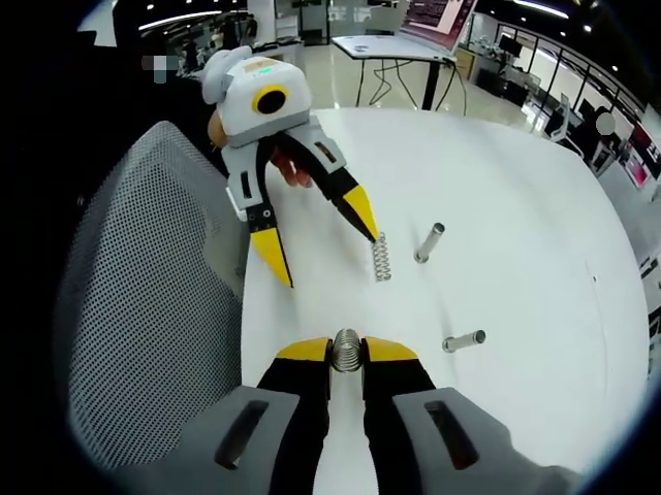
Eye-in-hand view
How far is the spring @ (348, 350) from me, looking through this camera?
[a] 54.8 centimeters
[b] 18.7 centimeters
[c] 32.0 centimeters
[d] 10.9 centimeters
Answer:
[d]
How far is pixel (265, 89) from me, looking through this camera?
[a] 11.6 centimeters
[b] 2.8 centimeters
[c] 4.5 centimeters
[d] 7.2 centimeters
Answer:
[a]
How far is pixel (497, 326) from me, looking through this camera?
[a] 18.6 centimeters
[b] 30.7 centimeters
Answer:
[a]
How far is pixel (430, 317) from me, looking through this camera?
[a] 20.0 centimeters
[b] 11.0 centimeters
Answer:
[a]
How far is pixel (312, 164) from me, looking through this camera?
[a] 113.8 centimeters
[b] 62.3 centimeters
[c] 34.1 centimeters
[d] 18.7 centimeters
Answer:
[d]
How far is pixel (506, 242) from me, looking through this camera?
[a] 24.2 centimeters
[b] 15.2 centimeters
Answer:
[a]
